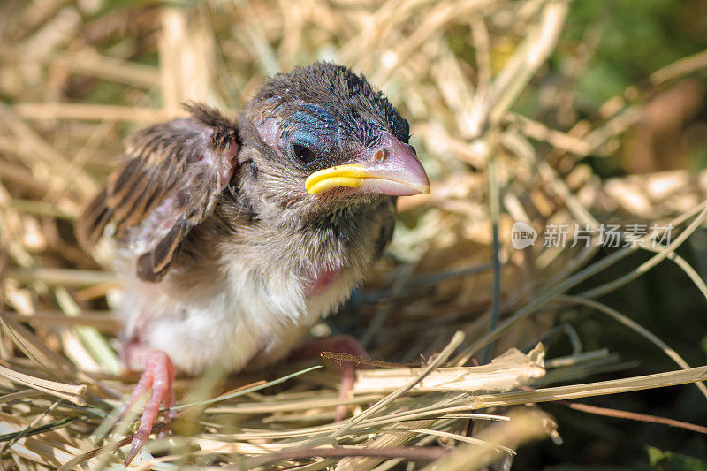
If you measured straight from the baby bird seen at (249, 222) to pixel (680, 186) with a ruler, what would you get? Give it in m. Round it. Digits only. Answer: 0.09
Depth to the baby bird, please. Give it in m. Round it. Digits only. Answer: 0.13
How far is pixel (329, 226) from where the picture was taken? Give it in m. Round it. Digits only. Answer: 0.13
Can you see whether pixel (680, 186) or pixel (183, 162) is farther from the camera? Answer: pixel (680, 186)
how far away is pixel (322, 133) from the camera in this shot
Give it in m. Round it. Digits only. Answer: 0.12
